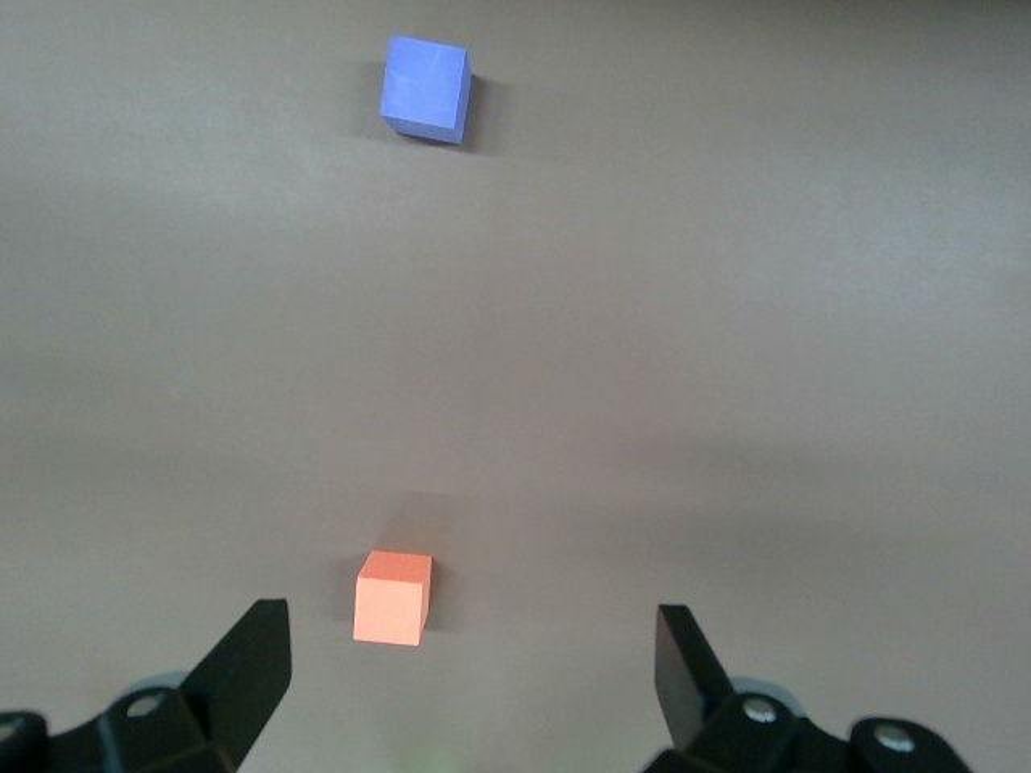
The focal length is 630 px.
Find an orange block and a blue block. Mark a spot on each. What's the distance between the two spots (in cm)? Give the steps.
Orange block: pixel (392, 588), depth ≈ 56.8 cm
Blue block: pixel (427, 79), depth ≈ 48.5 cm
Offset across the image ≈ 42.7 cm
Depth offset = 56.8 − 48.5 = 8.3 cm
Straight-line distance = √(offset across the image² + depth offset²) = √(42.7² + 8.3²) = 43.5 cm
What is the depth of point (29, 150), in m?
0.547
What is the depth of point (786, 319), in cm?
57.9
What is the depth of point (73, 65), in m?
0.534
